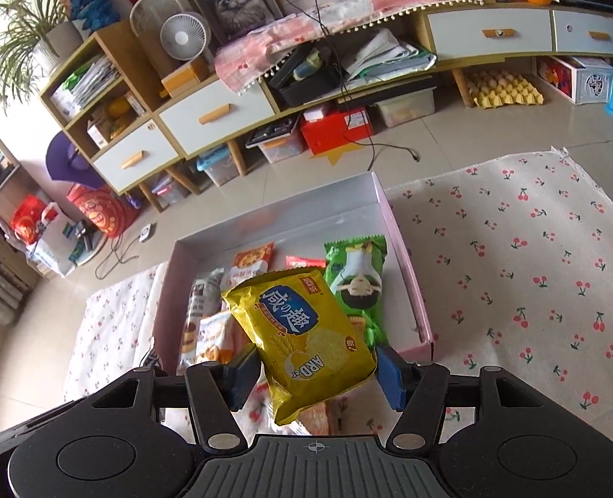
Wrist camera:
Operator: Can you tell me which is farther away, the surface at (203, 242) or the surface at (114, 279)?
Robot: The surface at (114, 279)
Operator: What's the spatial distance between the surface at (114, 279) and the surface at (168, 403)?
Robot: Around 1.315 meters
Operator: Depth check: which is nearer the camera, the surface at (168, 403) or the surface at (433, 190)?
Robot: The surface at (168, 403)
Operator: whether the surface at (469, 209) is farther from the viewer than the surface at (351, 53)
Write 1 for yes and 0 for no.
Robot: 0
Operator: How far off is the surface at (309, 29) from whoever took this picture?
Robot: Around 0.764 meters
Operator: Quick check: how far is the surface at (469, 209) from the surface at (351, 53)?
Robot: Around 0.845 meters
